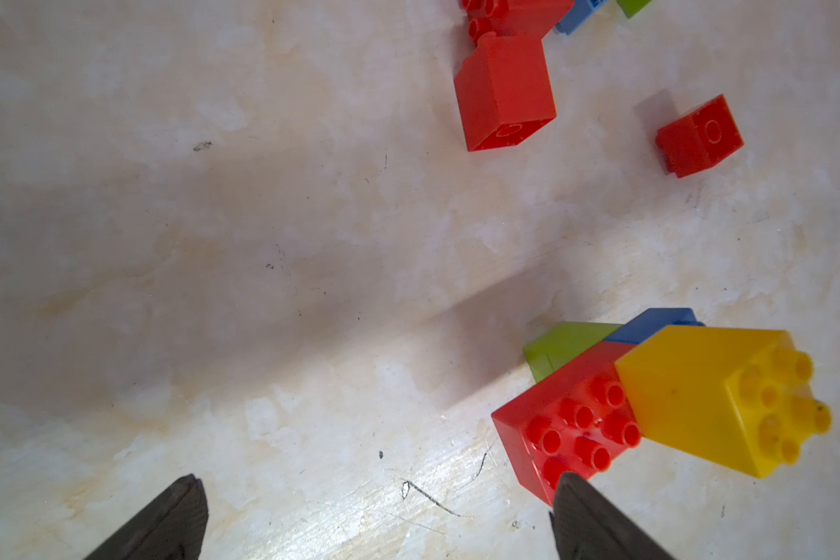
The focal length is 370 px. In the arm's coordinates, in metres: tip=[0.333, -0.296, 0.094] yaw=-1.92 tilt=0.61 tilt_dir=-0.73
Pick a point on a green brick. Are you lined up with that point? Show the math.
Green brick: at (571, 338)
Going straight down, the gripper lands at: (331, 421)
Gap right in the image: about 0.119 m
Gap up in the image: about 0.036 m
Image right, in the arm's axes = (cos(yaw), sin(yaw)) = (cos(-1.92), sin(-1.92)) = (-0.342, -0.940)
Image up, in the arm's axes = (-sin(yaw), cos(yaw)) = (0.940, -0.342)
Move = gap right * image right + gap up * image up = 0.119 * (-0.342, -0.940) + 0.036 * (0.940, -0.342) = (-0.007, -0.124) m
Target = tip + move = (0.333, -0.296) + (-0.007, -0.124) = (0.326, -0.420) m
Length of the move = sqrt((-0.007)^2 + (-0.124)^2) = 0.124 m
Lined up (within 0.02 m)? 0.124 >= 0.02, so no
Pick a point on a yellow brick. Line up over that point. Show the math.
Yellow brick: at (716, 385)
Going straight down, the gripper lands at: (331, 421)
Gap right in the image: about 0.105 m
Gap up in the image: about 0.024 m
Image right, in the arm's axes = (cos(yaw), sin(yaw)) = (cos(-1.92), sin(-1.92)) = (-0.342, -0.940)
Image up, in the arm's axes = (-sin(yaw), cos(yaw)) = (0.940, -0.342)
Move = gap right * image right + gap up * image up = 0.105 * (-0.342, -0.940) + 0.024 * (0.940, -0.342) = (-0.013, -0.107) m
Target = tip + move = (0.333, -0.296) + (-0.013, -0.107) = (0.320, -0.403) m
Length of the move = sqrt((-0.013)^2 + (-0.107)^2) = 0.108 m
Lined up before the move (within 0.02 m)? 0.108 >= 0.02, so no
